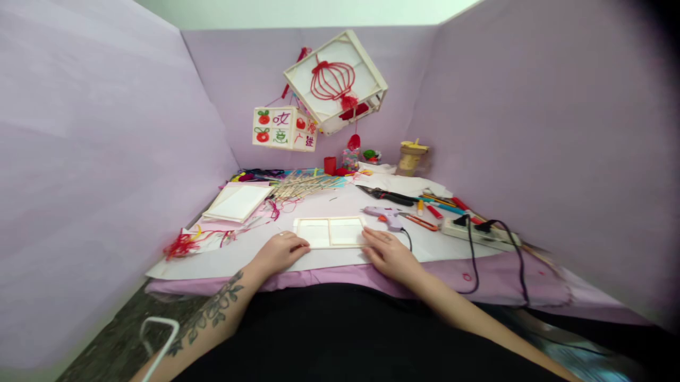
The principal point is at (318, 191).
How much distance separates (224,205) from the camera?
0.50m

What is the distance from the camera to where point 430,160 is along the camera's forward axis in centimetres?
59.9

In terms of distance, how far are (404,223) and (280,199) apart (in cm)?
38.5

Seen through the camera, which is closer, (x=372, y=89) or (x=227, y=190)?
(x=372, y=89)

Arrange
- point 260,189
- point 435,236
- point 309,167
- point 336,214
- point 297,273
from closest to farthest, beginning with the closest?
1. point 297,273
2. point 435,236
3. point 336,214
4. point 260,189
5. point 309,167

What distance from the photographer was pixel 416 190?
1.878 ft

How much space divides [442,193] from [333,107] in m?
0.47

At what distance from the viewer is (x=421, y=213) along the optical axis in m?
0.47

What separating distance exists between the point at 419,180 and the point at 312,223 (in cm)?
43.4

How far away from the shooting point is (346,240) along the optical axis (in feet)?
1.30

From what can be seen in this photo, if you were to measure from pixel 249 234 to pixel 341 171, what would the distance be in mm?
489

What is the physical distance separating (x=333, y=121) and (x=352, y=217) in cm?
46.7

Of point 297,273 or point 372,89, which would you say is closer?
point 297,273

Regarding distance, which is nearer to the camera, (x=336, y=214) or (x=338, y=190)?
(x=336, y=214)

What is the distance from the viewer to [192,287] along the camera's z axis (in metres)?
0.32

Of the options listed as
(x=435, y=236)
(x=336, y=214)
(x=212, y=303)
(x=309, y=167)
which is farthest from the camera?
(x=309, y=167)

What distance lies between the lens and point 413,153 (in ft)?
1.96

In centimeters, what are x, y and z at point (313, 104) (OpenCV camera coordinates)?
(-1.3, -30.5, 44.3)

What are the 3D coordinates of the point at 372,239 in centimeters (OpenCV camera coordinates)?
(11.5, 13.5, 35.0)

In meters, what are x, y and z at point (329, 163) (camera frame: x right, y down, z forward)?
(0.048, -0.159, 0.723)

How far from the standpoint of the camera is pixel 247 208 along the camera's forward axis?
1.580 feet

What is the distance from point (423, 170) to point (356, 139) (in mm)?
293

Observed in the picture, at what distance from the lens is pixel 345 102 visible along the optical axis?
0.42 m
